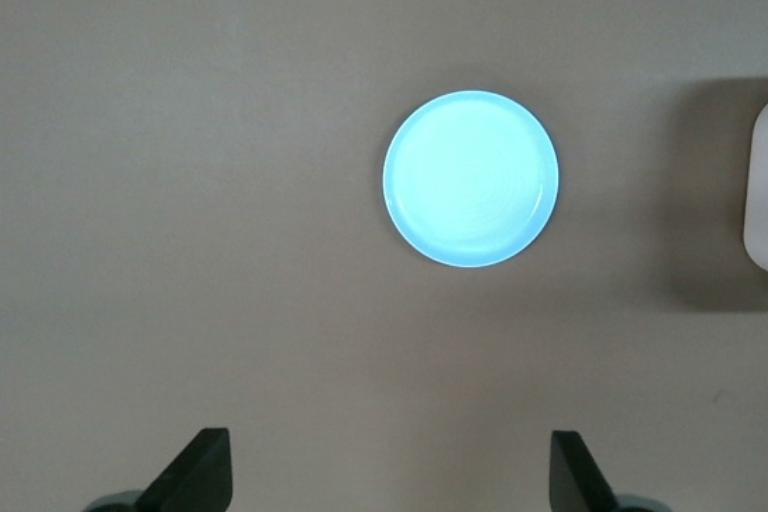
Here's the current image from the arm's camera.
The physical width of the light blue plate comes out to 7.2 in.
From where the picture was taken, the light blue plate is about 23.0 in away.
